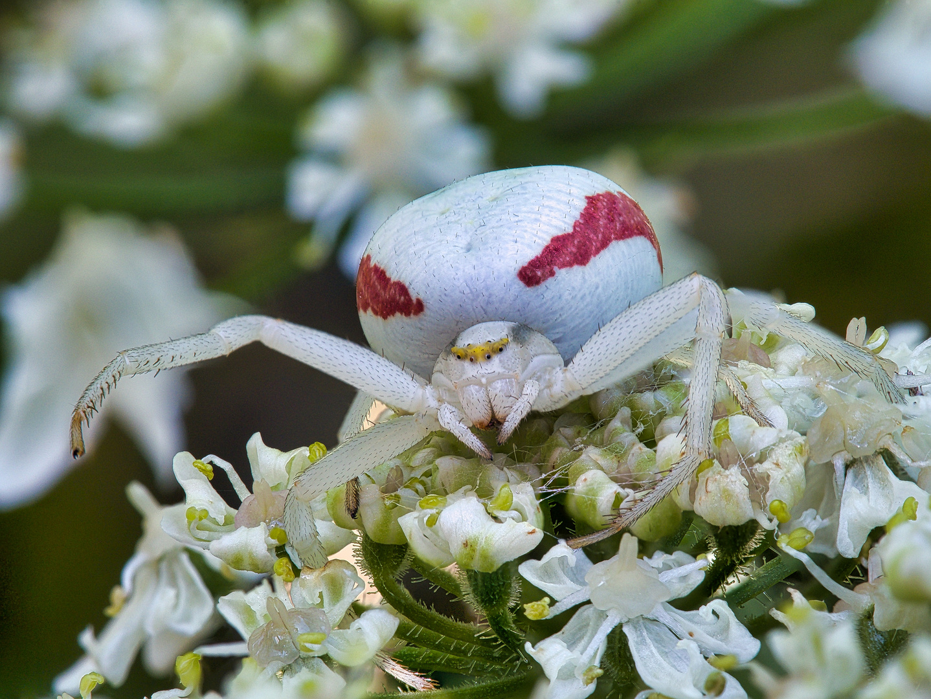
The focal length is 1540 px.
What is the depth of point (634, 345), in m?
0.034
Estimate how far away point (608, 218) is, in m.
0.035
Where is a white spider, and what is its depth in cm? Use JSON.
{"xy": [502, 329], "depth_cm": 3.5}
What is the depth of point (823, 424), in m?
0.033
